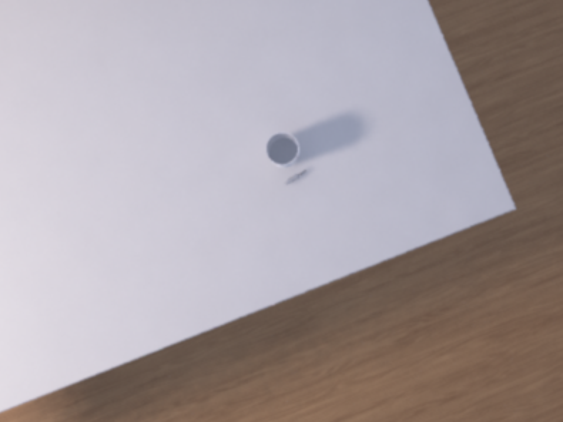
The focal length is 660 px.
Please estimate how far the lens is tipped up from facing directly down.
4°.
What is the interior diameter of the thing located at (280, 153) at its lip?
53 millimetres.
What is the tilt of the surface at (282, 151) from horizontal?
0°.
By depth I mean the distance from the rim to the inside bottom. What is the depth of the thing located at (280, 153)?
49 millimetres.
